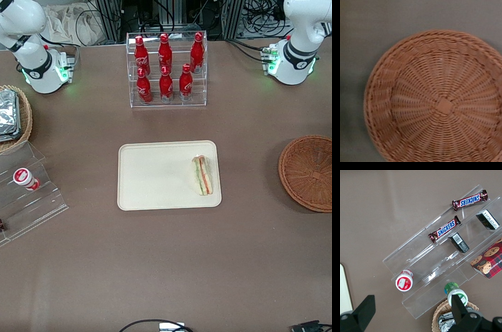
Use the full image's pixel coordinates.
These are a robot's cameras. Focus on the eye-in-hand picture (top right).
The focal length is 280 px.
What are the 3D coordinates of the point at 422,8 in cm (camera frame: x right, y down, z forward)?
(0.4, -14.0, 54.3)

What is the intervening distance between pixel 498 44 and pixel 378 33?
235 mm

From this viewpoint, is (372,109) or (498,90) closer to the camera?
(498,90)

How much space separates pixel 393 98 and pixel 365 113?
2.35 inches

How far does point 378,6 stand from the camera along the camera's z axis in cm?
56.2

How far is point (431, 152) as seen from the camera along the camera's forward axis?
22.30 inches

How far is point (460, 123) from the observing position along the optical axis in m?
0.54

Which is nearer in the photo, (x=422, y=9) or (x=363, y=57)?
(x=422, y=9)

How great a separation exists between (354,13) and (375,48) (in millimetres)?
79

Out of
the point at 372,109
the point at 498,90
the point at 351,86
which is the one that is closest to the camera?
the point at 498,90

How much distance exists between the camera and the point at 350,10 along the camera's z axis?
0.58 m

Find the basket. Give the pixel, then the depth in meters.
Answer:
(443, 106), 0.547 meters

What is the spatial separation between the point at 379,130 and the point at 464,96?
0.583ft

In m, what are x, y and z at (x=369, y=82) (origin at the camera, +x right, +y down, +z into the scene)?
(-0.092, 0.003, 0.539)

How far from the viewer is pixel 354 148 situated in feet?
2.02

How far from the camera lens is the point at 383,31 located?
1.859 feet

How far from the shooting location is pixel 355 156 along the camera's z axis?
0.62 m

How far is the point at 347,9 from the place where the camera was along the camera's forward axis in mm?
577
